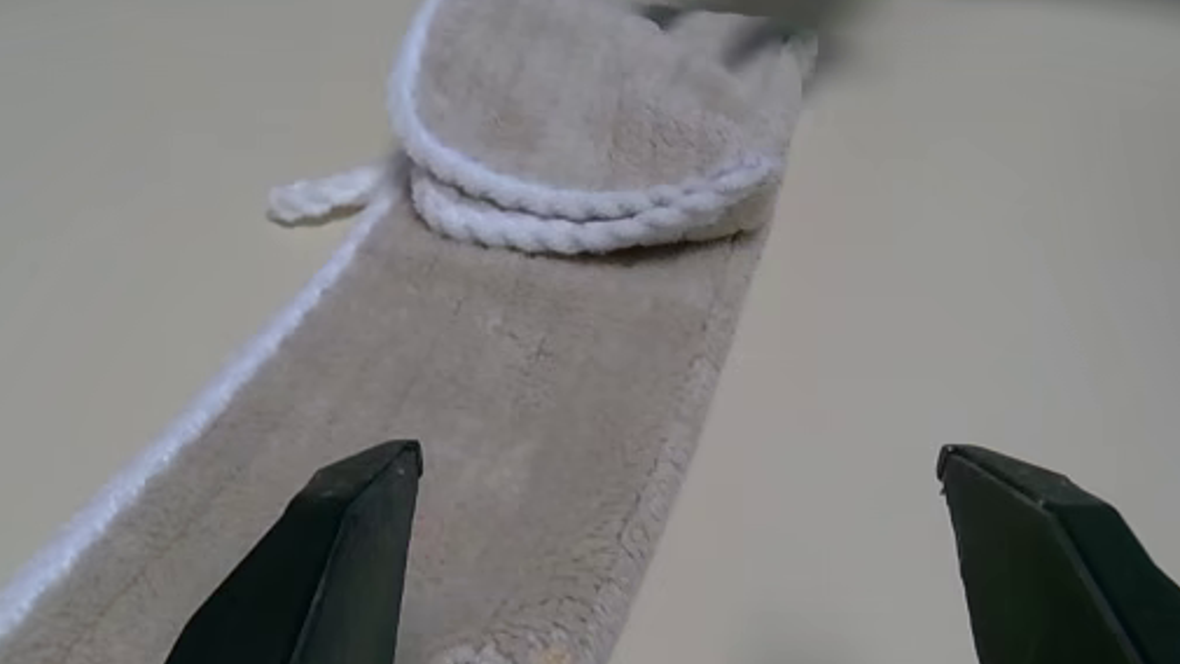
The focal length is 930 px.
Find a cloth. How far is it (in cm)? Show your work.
Location: (564, 125)
Edge pixels: (392, 87), (782, 164)
Span in the image = √((782 - 392)² + (164 - 87)²) = 398 px
True span ≈ 12.4 cm
Distance = focal length · true span / span in the image = 930 · 12.4 / 398 = 29.0 cm
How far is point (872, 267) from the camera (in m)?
0.263
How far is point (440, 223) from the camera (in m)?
0.274
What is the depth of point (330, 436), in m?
0.223
